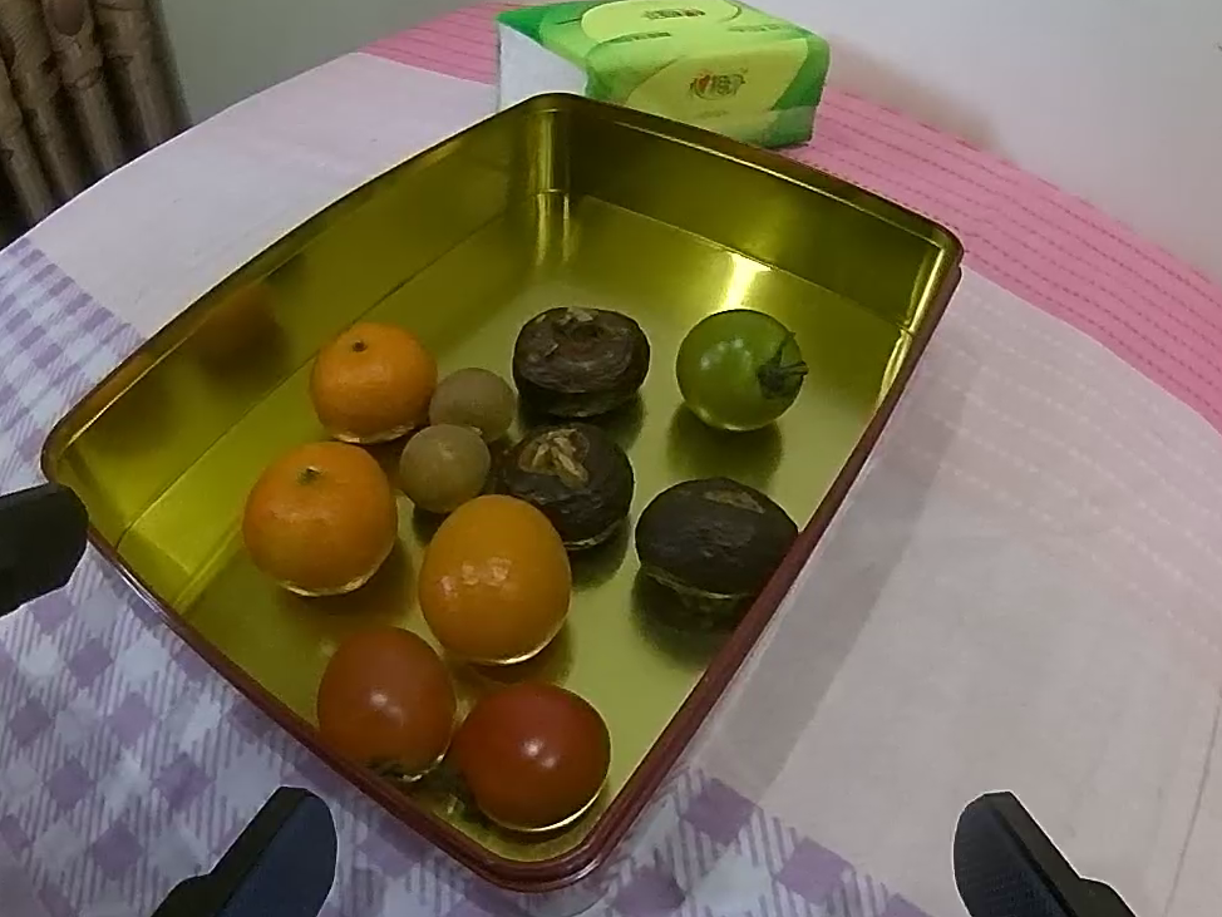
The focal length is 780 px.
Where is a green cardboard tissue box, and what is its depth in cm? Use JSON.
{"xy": [711, 62], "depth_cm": 28.3}
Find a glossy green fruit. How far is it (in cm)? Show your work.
Location: (739, 368)
Edges: (694, 413), (783, 324)
Span in pixels = sqrt((783 - 694)**2 + (413 - 324)**2) = 126 px
True span ~ 3.7 cm
Distance = focal length * true span / span in pixels = 780 * 3.7 / 126 = 22.9 cm
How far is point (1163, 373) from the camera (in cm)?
27.7
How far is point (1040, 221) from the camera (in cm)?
33.5
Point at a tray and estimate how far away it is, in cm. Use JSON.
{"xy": [565, 197], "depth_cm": 29.5}
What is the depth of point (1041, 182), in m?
0.36
